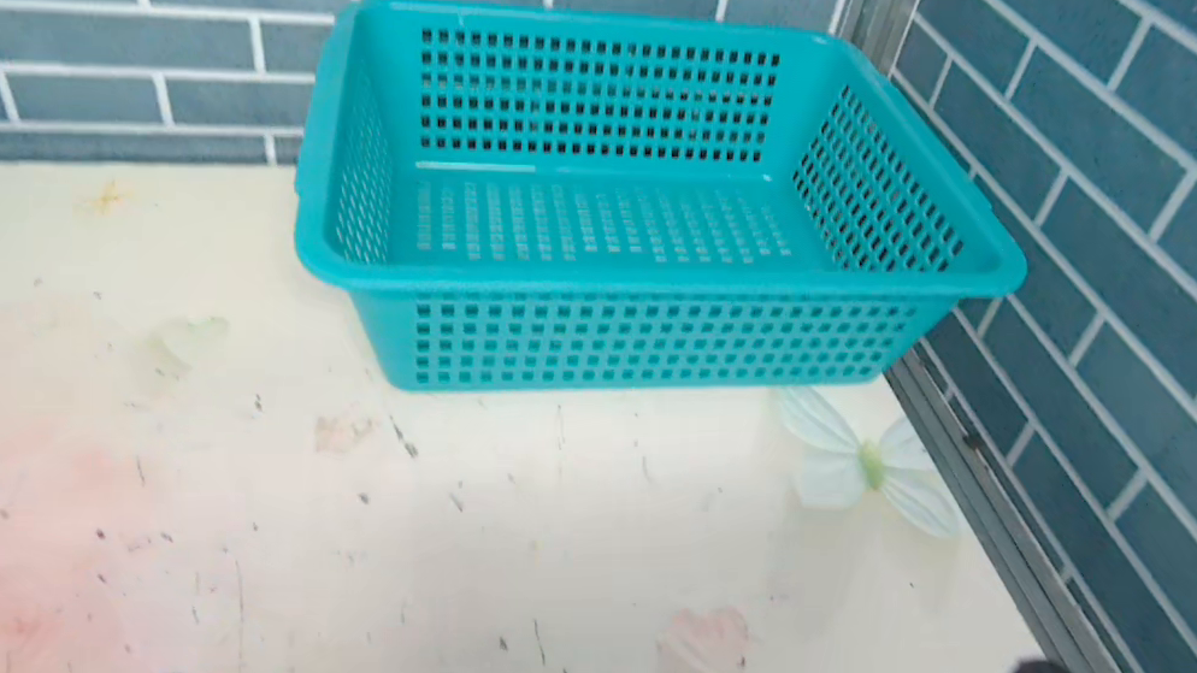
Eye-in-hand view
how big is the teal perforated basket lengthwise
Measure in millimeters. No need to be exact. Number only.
354
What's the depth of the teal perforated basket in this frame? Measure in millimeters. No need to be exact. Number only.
572
